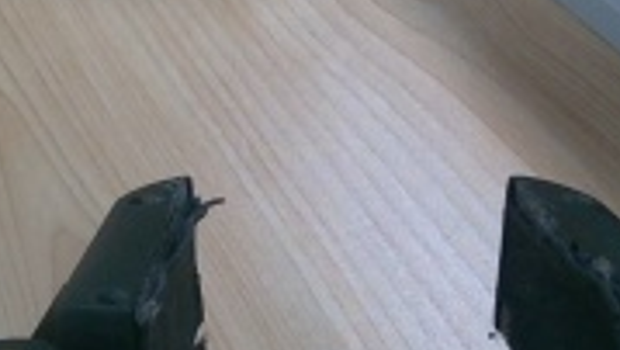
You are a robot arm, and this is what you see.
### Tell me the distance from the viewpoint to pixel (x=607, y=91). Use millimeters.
213 mm

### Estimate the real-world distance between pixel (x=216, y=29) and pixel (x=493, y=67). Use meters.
0.086 m

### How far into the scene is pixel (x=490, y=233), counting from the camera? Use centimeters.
19.5 cm

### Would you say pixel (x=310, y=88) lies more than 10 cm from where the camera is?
yep

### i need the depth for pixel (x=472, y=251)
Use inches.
7.6 in

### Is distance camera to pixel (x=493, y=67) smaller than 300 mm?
yep

